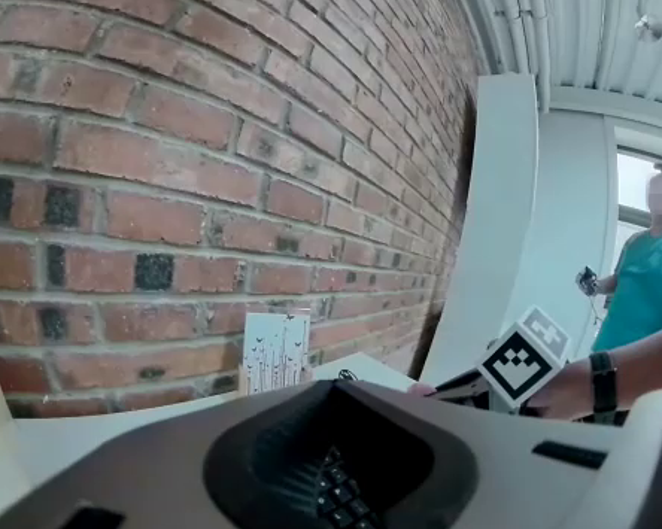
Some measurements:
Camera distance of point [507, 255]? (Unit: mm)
Estimated at 739mm.

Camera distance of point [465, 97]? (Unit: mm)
Estimated at 847mm.

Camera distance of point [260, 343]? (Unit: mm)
Estimated at 277mm.

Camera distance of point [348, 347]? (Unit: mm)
Estimated at 519mm.

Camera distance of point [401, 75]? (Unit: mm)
Estimated at 453mm.

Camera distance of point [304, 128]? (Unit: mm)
Estimated at 309mm.

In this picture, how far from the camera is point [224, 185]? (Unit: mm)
Around 248mm.

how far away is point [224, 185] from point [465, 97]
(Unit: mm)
Best guess: 1209mm.

